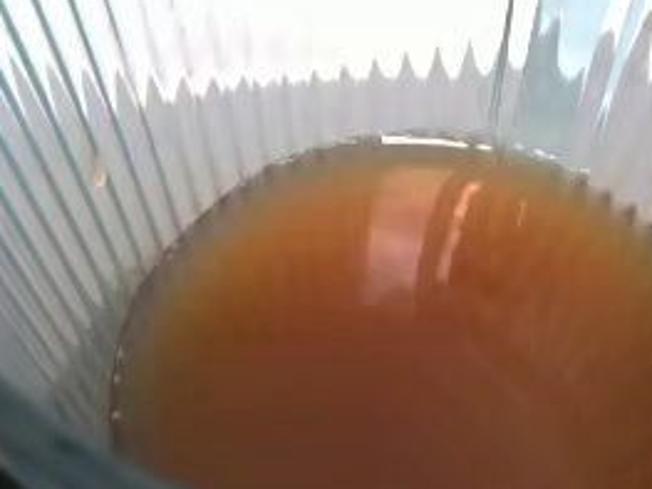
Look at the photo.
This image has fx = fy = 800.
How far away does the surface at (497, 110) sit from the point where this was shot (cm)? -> around 14.8 centimetres
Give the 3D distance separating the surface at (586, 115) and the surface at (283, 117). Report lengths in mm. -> around 53 millimetres
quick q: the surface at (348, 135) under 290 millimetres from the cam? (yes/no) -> yes
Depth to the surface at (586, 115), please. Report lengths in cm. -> around 14.2 centimetres
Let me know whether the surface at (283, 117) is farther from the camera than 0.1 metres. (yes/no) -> yes
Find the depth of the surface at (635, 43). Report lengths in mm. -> around 134 millimetres
